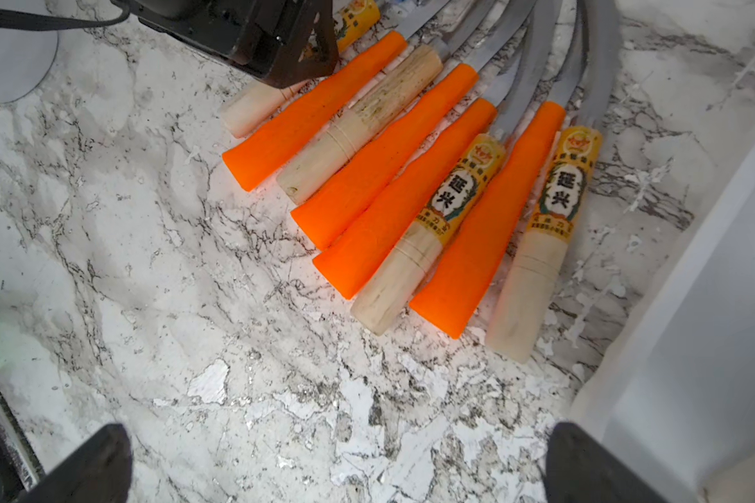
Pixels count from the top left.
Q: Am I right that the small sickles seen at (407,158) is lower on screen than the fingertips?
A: No.
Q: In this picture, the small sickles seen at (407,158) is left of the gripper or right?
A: Right.
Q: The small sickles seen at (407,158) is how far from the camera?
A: 27.3 centimeters.
